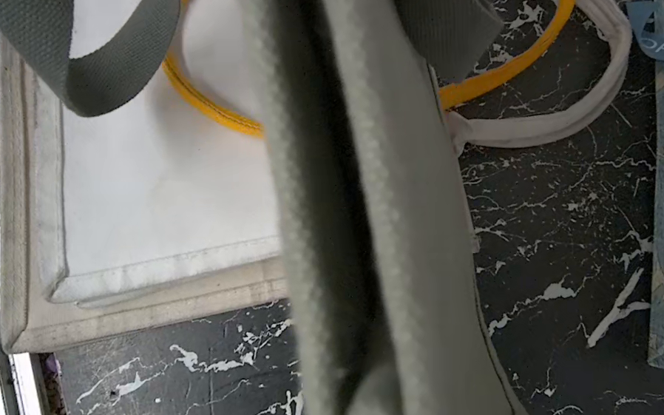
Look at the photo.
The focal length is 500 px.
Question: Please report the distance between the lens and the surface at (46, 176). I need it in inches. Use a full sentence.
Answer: The range from the camera to the surface at (46, 176) is 13.2 in.

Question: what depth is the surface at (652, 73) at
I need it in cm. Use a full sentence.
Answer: From the viewpoint of this photo, the surface at (652, 73) is 41.7 cm away.

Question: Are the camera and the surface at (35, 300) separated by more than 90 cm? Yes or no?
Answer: no

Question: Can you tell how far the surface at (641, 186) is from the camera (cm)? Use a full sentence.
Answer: The estimated depth of the surface at (641, 186) from the camera is 40.2 cm.

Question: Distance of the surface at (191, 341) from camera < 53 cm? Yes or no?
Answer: yes

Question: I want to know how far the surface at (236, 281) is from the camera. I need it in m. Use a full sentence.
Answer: The camera sees the surface at (236, 281) at a depth of 0.351 m.

